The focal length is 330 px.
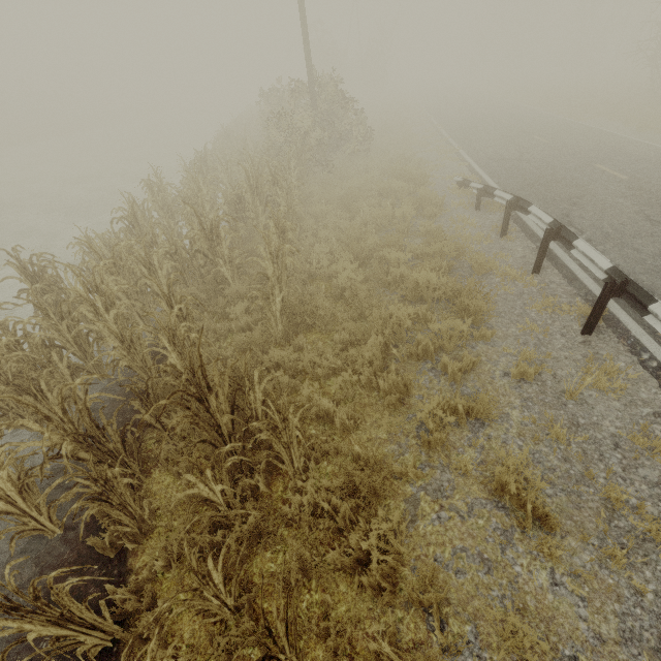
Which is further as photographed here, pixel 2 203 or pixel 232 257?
pixel 2 203

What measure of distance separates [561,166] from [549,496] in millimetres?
12510

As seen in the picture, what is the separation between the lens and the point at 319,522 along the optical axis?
3422mm

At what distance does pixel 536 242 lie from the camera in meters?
7.71

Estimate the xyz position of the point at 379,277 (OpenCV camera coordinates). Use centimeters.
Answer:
(106, -115, 717)

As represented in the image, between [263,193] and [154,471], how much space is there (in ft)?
23.8

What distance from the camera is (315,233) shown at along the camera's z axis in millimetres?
9523

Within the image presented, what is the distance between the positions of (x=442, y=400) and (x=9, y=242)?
15894 mm

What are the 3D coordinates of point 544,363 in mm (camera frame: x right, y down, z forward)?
(3159, 479, 4871)

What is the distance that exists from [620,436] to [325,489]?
138 inches

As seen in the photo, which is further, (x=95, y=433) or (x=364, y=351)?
(x=364, y=351)

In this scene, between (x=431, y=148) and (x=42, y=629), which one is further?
(x=431, y=148)

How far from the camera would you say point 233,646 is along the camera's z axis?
277 centimetres

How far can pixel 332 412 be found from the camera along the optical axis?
176 inches

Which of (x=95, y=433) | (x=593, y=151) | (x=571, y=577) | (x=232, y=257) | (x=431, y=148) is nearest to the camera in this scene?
(x=571, y=577)

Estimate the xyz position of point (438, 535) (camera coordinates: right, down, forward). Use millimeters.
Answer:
(1063, 2018, 3254)

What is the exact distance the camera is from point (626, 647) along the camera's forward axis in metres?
2.53

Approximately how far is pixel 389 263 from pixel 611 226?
5.30m

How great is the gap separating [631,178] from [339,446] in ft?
40.5

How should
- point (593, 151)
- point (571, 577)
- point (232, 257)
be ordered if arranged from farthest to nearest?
point (593, 151)
point (232, 257)
point (571, 577)

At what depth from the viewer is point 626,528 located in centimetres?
315

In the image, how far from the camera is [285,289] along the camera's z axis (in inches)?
245
